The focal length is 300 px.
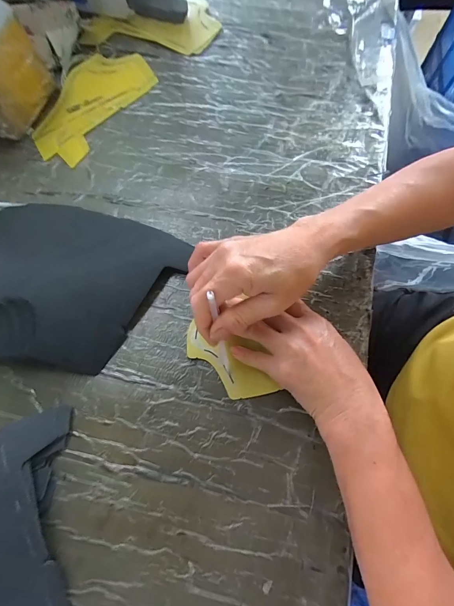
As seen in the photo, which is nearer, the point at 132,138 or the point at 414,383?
the point at 414,383

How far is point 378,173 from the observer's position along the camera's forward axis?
363 millimetres

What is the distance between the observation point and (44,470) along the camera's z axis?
0.909 feet

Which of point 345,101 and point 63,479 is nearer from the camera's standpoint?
point 63,479

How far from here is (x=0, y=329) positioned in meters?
0.288

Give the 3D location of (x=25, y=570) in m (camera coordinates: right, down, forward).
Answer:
(-0.162, 0.215, 0.239)

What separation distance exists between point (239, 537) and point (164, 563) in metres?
0.067

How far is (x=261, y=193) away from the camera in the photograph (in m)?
0.367

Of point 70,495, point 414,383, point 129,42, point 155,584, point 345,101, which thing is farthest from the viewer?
point 129,42

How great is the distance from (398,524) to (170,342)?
0.235m

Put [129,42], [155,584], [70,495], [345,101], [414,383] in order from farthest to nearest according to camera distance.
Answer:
[129,42] > [345,101] > [414,383] > [70,495] > [155,584]

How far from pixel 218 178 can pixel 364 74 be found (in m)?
0.249

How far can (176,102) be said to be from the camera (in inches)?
16.63

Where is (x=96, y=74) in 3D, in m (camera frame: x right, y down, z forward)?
(-0.182, -0.319, 0.427)

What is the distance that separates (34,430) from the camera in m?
0.285

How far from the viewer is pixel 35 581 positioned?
0.240m

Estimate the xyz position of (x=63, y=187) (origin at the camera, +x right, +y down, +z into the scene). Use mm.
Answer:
(-208, -146, 387)

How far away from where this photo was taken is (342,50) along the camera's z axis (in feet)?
1.404

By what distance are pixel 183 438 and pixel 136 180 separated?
1.010ft

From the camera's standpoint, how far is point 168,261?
0.336 metres

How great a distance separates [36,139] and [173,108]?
189mm

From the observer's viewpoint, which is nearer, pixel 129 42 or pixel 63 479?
pixel 63 479

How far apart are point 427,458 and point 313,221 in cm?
23.5
